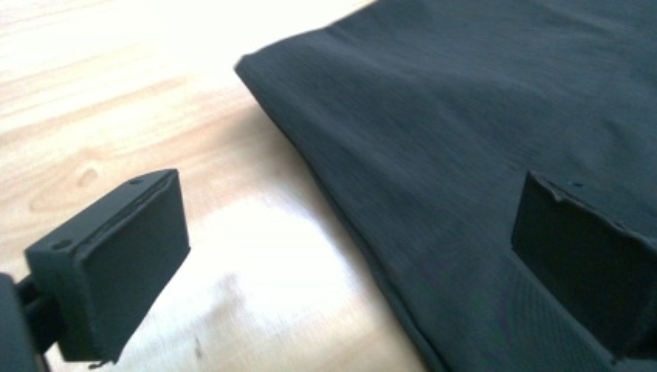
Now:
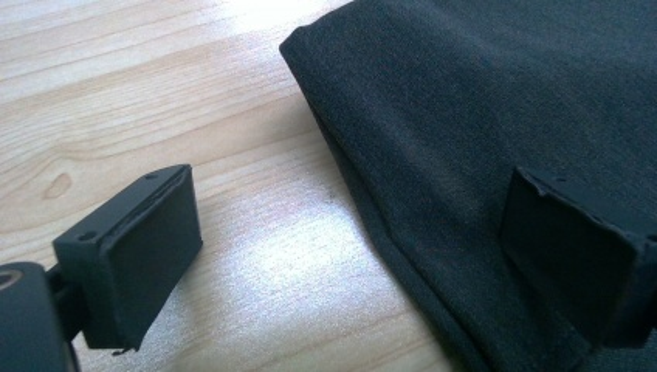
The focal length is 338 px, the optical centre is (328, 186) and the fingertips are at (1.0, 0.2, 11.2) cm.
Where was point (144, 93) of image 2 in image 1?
[141, 110]
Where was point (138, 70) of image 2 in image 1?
[135, 94]
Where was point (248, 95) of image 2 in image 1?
[218, 109]
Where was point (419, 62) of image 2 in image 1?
[337, 77]
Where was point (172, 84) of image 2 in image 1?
[161, 103]
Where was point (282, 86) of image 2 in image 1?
[241, 101]
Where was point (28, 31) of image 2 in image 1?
[48, 68]
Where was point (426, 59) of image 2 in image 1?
[342, 74]
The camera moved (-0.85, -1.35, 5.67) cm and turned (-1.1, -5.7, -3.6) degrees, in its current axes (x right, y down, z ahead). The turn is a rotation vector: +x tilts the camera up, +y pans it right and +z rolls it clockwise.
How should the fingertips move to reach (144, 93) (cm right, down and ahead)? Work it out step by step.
Match in image 1: (141, 110)
Lens distortion: small
With the camera's turn undone = (141, 110) rotated by (1.1, 5.7, 3.6) degrees = (187, 97)
Disparity in x = 187 - 144 = 43 px
Pixels from centre = 187 - 328 = -141 px
Depth = (focal length * move right - pixels from centre * move ahead) / disparity = (338 * (-0.85) - (-141) * 5.67) / 43 = (-287.3 - (-799.47)) / 43 = 512.17 / 43 = 11.9 cm
Right of the camera = (x - centre x) * depth / focal length = (144 - 328) * 11.9 / 338 = -6.5 cm
Down from the camera = (y - centre y) * depth / focal length = (93 - 186) * 11.9 / 338 = -3.3 cm
From the fingertips = (right, down, depth) - fingertips = (-6.5, -3.3, 11.9) - (1.0, 0.2, 11.2) = (-7.5, -3.5, 0.7) cm
Between the fingers? no
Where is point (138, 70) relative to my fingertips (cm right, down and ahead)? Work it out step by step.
Match in image 1: (135, 94)
Lens distortion: small
With the camera's turn undone = (135, 94) rotated by (1.1, 5.7, 3.6) degrees = (182, 81)
Disparity in x = 182 - 138 = 44 px
Pixels from centre = 182 - 328 = -146 px
Depth = (focal length * move right - pixels from centre * move ahead) / disparity = (338 * (-0.85) - (-146) * 5.67) / 44 = (-287.3 - (-827.82)) / 44 = 540.52 / 44 = 12.3 cm
Right of the camera = (x - centre x) * depth / focal length = (138 - 328) * 12.3 / 338 = -6.9 cm
Down from the camera = (y - centre y) * depth / focal length = (70 - 186) * 12.3 / 338 = -4.2 cm
From the fingertips = (right, down, depth) - fingertips = (-6.9, -4.2, 12.3) - (1.0, 0.2, 11.2) = (-7.9, -4.4, 1.1) cm
Between the fingers? no
